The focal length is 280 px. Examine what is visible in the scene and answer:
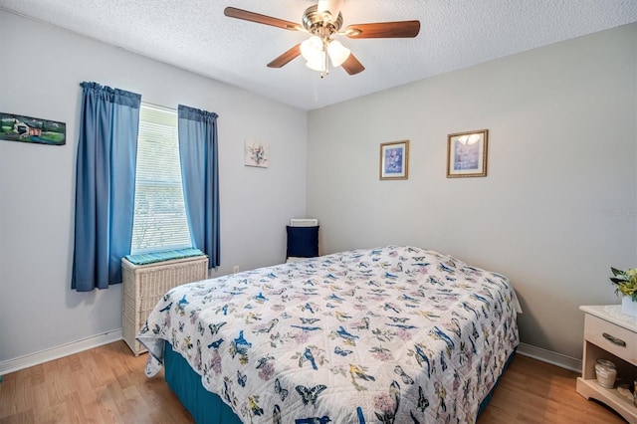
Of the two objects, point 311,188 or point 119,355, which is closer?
point 119,355

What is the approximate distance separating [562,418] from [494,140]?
2.03 metres

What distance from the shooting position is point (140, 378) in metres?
1.96

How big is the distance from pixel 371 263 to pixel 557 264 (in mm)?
1456

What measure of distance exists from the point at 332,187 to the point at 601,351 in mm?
2811

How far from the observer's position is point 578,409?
5.66 feet

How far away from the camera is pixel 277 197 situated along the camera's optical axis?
12.1ft

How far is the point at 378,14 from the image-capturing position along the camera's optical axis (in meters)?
1.84

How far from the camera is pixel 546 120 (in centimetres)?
221

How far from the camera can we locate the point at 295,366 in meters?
1.07

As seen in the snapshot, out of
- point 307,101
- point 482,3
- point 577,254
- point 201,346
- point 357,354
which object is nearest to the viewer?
point 357,354

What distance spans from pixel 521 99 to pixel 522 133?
294mm

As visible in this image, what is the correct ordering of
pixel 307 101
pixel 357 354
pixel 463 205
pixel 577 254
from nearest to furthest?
pixel 357 354, pixel 577 254, pixel 463 205, pixel 307 101

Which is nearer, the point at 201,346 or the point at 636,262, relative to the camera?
the point at 201,346

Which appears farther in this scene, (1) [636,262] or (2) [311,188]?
(2) [311,188]

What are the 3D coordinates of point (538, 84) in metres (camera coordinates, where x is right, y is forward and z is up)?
(1.79, 2.24, 1.04)

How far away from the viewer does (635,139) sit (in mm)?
1896

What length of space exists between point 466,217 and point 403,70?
153cm

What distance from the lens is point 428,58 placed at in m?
2.42

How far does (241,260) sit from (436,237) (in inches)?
87.0

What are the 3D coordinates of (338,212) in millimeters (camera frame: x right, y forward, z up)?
(267, 3617, -7)

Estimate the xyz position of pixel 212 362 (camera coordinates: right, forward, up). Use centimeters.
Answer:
(-51, 133, -72)

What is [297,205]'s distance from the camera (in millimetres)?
3951
